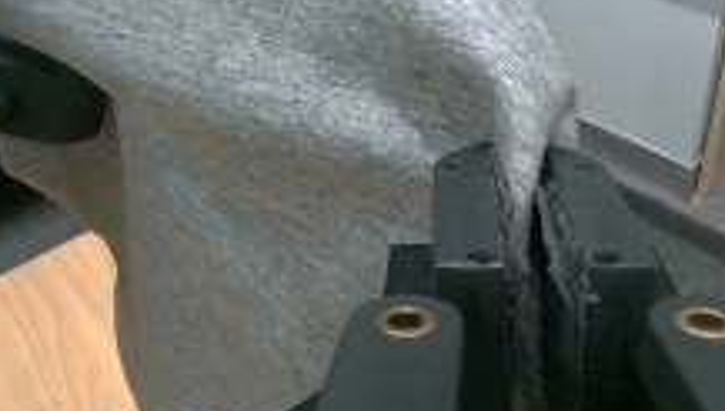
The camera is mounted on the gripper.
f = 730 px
Question: How far would I have to move to get from the surface at column 666, row 185 to the hat near column 282, row 25 in a straight line? Round it. Write numbers in words.
Answer: one hundred fifty centimetres

Question: depth from camera for the hat near column 282, row 25
Round it. Write numbers in words.
Answer: thirteen centimetres

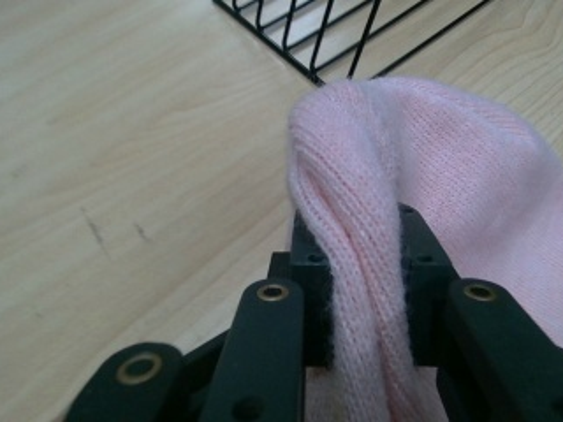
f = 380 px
Question: How far would I have to move to get from the surface at column 58, row 229 to the surface at column 528, row 291 in a straight line? Round it. Write numbers in words.
Answer: twenty-five centimetres

Question: depth from camera for the pink beanie near column 470, row 192
Round it. Write numbers in words.
Answer: fourteen centimetres

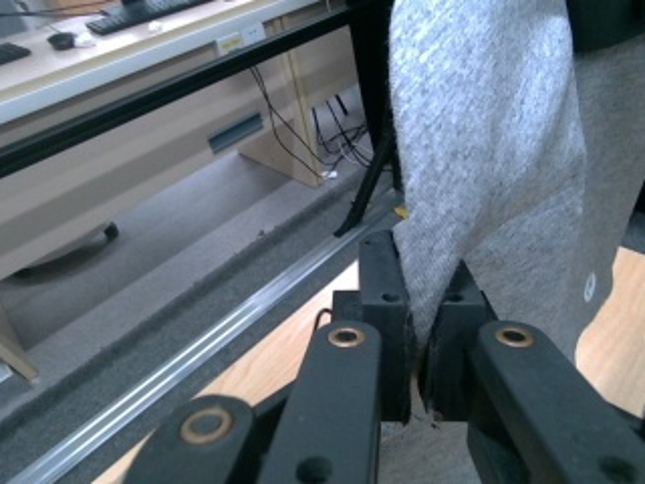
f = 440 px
Question: How far would I have to move to get from the surface at column 132, row 255 to the soft grey cloth near column 492, row 152 in a straight line? Round it. Write numbers in words.
Answer: one hundred seventy-six centimetres

Question: depth from camera for the soft grey cloth near column 492, row 152
Round it. Write numbers in words.
Answer: nine centimetres

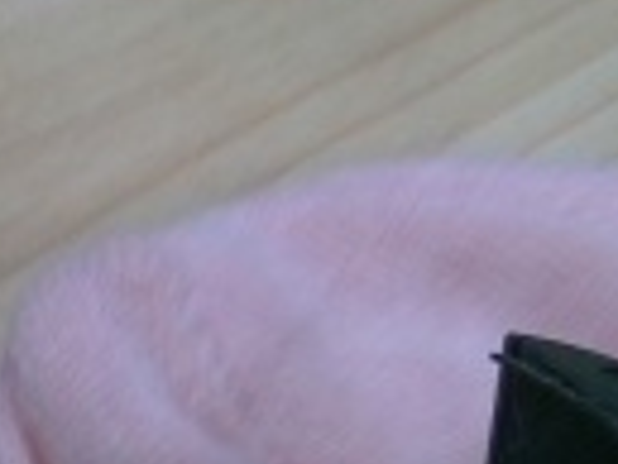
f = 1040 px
Question: How far would I have to move to get from the surface at column 601, row 126 to the surface at column 457, row 16 in a straight line? Round it. Write numbers in words.
Answer: three centimetres

Question: depth from camera for the surface at column 194, row 160
Round it. Write numbers in words.
Answer: eighteen centimetres

